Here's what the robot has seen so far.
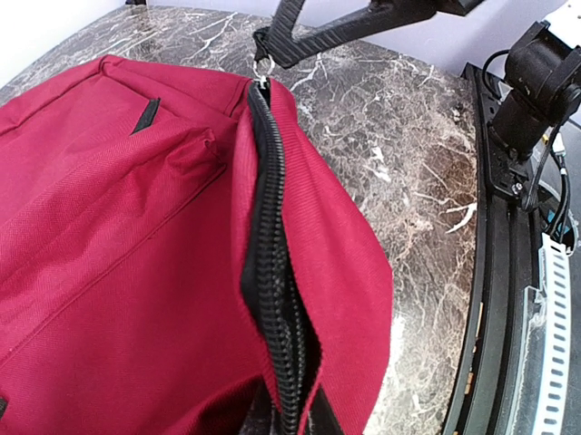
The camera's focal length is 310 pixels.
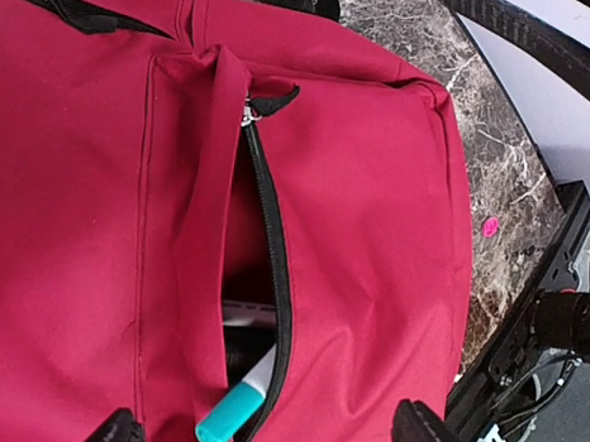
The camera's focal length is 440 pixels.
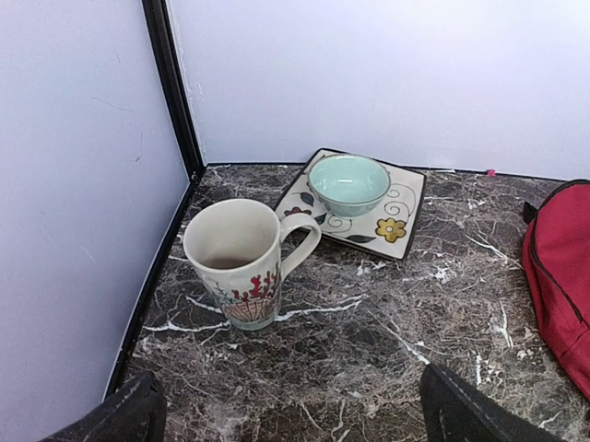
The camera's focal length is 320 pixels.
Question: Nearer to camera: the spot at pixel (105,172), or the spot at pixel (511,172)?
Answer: the spot at pixel (105,172)

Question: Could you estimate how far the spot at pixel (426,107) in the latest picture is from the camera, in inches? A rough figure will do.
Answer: ~20 inches

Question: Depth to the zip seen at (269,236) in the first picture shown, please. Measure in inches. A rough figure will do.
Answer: ~3 inches

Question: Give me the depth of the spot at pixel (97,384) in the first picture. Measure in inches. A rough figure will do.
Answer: ~5 inches

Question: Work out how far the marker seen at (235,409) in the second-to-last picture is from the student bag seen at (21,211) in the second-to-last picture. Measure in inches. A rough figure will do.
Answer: ~5 inches

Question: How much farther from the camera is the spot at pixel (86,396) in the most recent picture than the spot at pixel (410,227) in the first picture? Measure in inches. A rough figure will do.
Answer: 2 inches

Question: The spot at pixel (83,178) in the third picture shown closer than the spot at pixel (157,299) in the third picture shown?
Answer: yep

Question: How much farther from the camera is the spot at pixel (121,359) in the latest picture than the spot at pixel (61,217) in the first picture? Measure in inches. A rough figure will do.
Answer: 7 inches

